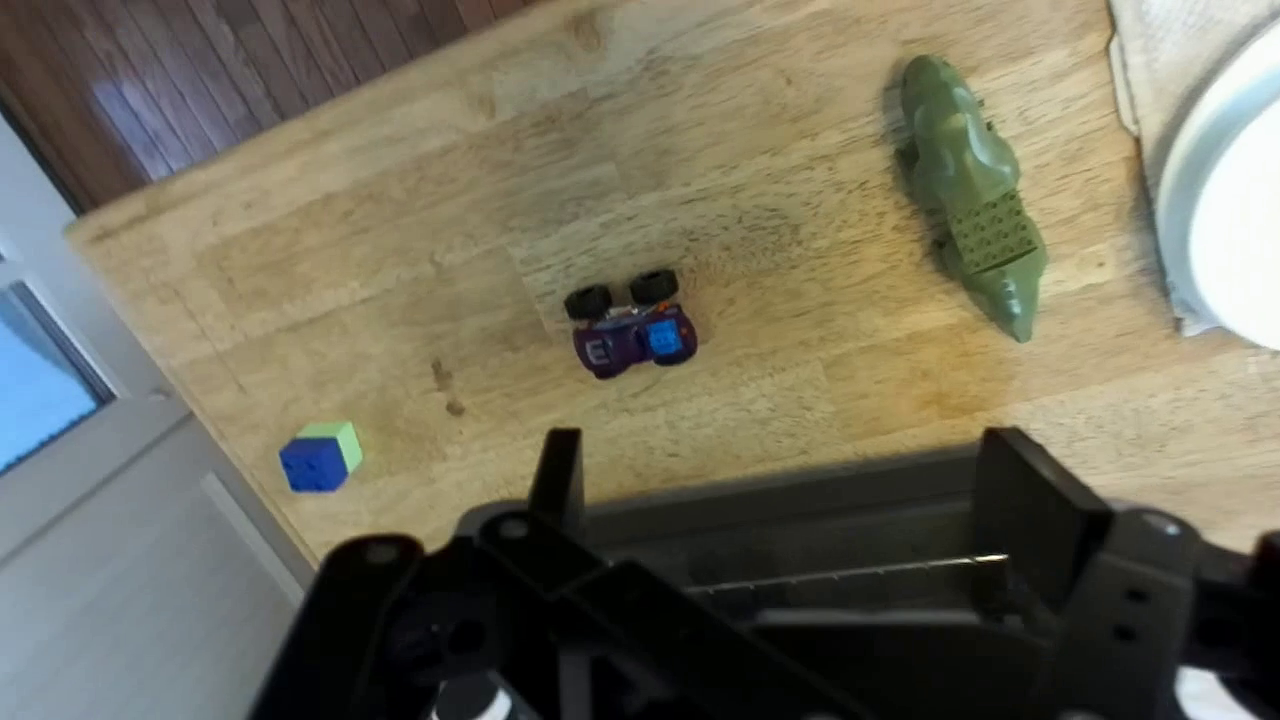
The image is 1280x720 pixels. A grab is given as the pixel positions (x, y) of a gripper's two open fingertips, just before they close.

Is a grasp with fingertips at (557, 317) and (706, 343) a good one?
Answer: Yes

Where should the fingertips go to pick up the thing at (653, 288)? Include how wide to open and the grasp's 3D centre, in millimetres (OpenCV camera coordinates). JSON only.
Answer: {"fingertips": [[617, 267], [652, 372]], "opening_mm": 70, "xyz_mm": [-5, -25, 430]}

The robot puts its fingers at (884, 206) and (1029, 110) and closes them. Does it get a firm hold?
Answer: Yes

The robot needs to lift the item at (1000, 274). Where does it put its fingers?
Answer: [[914, 240], [1038, 184]]

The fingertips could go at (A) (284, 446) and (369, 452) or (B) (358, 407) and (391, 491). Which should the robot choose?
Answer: A

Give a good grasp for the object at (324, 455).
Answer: [[286, 422], [363, 480]]

